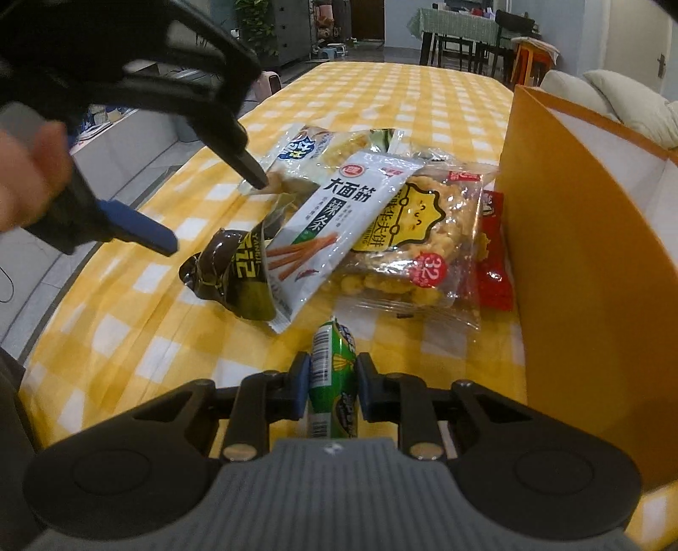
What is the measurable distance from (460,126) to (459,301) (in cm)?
37.0

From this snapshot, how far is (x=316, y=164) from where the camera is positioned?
0.756ft

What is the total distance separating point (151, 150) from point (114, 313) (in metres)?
1.563

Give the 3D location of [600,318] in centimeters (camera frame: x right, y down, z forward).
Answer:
(10.3, 1.3, 9.0)

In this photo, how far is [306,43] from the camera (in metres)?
2.926

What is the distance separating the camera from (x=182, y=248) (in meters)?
0.243

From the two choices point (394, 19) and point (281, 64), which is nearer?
point (281, 64)

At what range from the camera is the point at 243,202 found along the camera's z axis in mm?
280

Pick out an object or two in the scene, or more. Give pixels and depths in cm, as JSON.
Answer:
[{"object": "orange box", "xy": [585, 263], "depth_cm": 10.6}, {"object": "green sausage stick", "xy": [333, 360], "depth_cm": 12.0}, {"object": "dark brown packet", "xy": [229, 271], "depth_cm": 18.4}, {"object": "red packet", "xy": [494, 263], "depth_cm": 17.6}]

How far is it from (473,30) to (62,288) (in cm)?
354.2

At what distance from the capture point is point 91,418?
14.0cm

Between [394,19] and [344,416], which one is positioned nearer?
[344,416]

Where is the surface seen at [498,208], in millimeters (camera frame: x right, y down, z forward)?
(124, -58, 211)

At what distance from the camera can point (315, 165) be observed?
0.755 ft

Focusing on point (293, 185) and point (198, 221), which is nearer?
point (293, 185)

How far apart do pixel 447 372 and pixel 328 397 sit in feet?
0.270

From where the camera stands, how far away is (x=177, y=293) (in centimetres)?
20.9

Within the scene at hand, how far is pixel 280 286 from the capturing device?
17.8 centimetres
